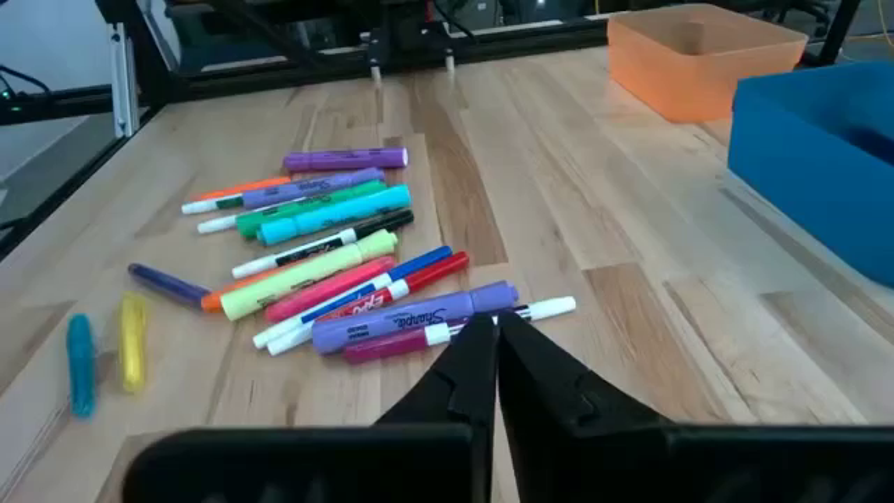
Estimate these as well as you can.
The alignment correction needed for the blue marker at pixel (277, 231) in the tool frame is 15 cm to the left and 5 cm down.
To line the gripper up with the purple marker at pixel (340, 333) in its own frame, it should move 8 cm to the left and 8 cm down.
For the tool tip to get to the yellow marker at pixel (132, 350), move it 20 cm to the left, 10 cm down and 14 cm forward.
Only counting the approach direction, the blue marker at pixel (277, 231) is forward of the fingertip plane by 24 cm.
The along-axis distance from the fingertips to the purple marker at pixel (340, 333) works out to 13 cm.
